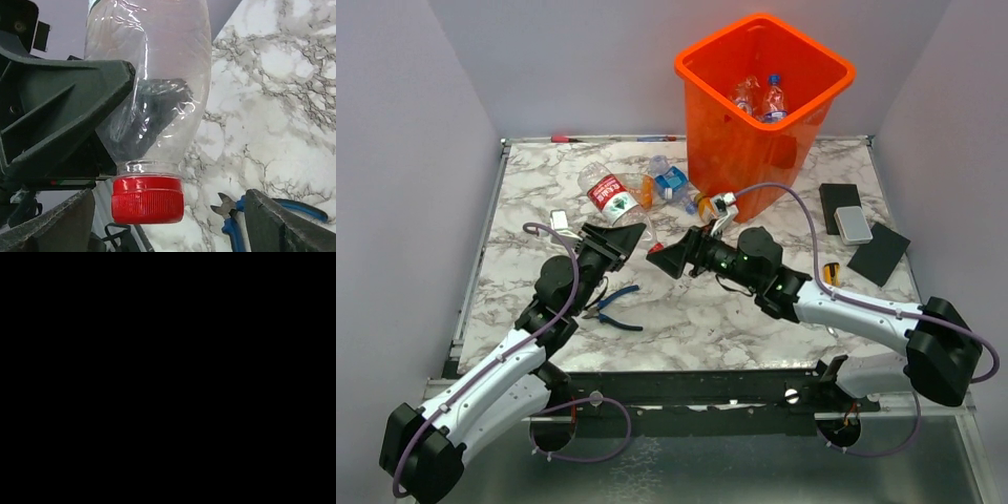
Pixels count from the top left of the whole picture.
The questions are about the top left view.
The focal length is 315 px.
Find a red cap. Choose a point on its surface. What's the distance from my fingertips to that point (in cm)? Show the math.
Where the fingertips would meet: at (167, 197), depth ≈ 14.9 cm
Red cap: at (148, 199), depth ≈ 13.3 cm
Forward = object depth − fingertip depth = 13.3 − 14.9 = -1.6 cm
Right of the fingertips ≈ -0.8 cm
Down from the fingertips ≈ -0.1 cm
Distance = √(forward² + right² + down²) = √((-1.6)² + (-0.8)² + (-0.1)²) = 1.8 cm
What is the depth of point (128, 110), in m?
0.14
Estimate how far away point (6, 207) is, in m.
0.23
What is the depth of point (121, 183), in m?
0.14
